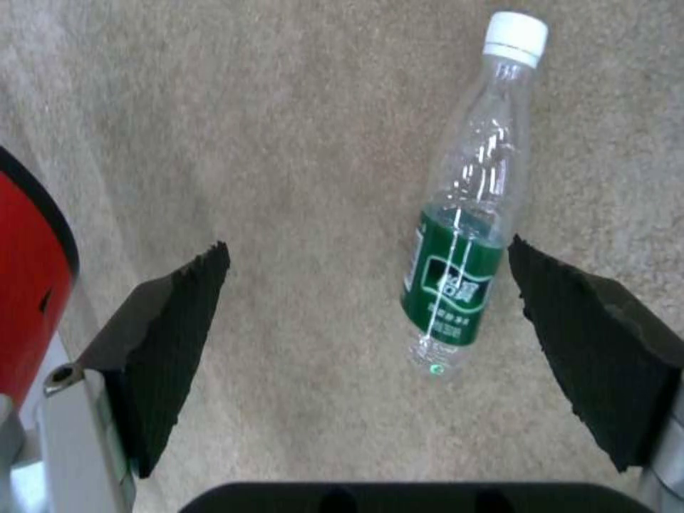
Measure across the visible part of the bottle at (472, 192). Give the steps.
Actual size ≈ 6.2 cm
Edge pixels: (430, 181), (521, 205)
Size in pixels = √((521 − 430)² + (205 − 181)²) = 94 px
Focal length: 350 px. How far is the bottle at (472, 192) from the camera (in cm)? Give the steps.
Depth = focal length × actual size ÷ size in pixels = 350 × 6.2 ÷ 94 = 23.1 cm
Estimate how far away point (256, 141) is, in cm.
32.5
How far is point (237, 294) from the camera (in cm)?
38.9
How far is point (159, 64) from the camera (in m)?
0.343
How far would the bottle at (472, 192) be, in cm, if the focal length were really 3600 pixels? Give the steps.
Depth = focal length × actual size ÷ size in pixels = 3600 × 6.2 ÷ 94 = 237.4 cm
